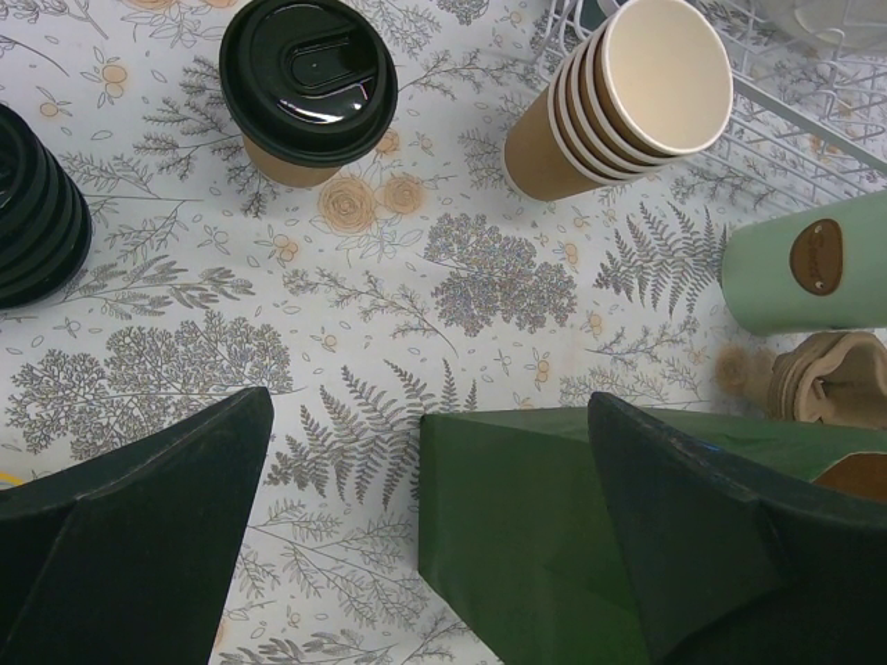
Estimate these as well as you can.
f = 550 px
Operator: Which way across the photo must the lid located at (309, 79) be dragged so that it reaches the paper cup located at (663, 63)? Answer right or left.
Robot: right
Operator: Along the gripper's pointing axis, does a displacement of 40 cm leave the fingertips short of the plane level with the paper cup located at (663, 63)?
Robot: No
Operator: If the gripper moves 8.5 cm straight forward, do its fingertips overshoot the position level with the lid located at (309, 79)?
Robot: No
